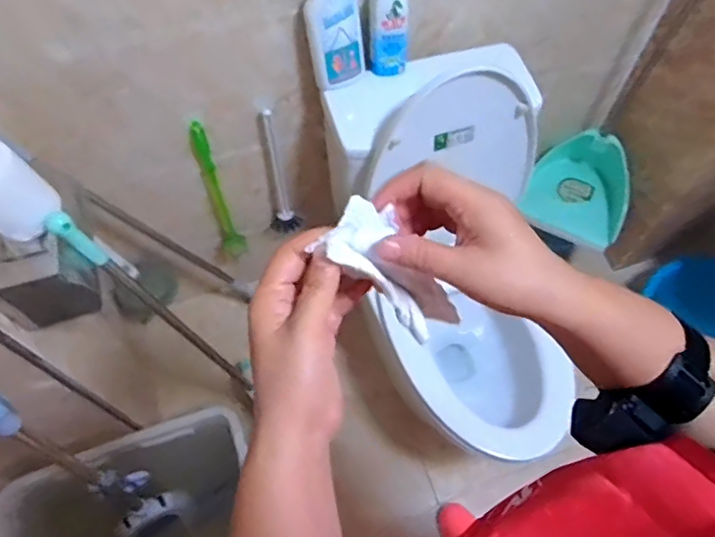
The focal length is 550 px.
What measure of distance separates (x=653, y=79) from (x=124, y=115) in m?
1.04

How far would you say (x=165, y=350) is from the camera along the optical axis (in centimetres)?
135.8

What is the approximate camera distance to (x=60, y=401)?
3.045 ft

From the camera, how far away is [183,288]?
137.9 centimetres

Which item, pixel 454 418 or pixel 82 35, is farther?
pixel 454 418

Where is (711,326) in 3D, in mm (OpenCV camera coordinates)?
(796, 130, 1205)

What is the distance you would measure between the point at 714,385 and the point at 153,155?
95.8cm

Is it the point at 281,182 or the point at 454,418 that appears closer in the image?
the point at 454,418

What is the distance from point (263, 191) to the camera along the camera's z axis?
123.8 cm

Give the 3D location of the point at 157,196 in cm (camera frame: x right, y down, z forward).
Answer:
(-38.9, -14.1, 110.1)

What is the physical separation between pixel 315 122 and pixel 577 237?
0.69m

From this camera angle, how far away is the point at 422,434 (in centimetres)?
127.7

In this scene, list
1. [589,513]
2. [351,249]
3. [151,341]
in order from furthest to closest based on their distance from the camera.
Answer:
1. [151,341]
2. [351,249]
3. [589,513]

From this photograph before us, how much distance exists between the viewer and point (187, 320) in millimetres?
1408

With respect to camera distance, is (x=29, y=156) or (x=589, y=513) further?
(x=29, y=156)

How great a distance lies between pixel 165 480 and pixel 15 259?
0.53 meters

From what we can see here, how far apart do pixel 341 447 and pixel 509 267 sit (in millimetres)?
1002

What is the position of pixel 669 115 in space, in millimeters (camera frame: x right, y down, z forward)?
(664, -324, 1144)

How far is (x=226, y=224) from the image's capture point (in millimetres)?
1220

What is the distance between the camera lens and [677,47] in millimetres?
1064

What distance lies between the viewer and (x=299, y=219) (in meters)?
1.25

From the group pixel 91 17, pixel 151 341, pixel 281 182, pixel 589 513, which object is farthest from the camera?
pixel 151 341

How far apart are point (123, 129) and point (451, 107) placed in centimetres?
55.6
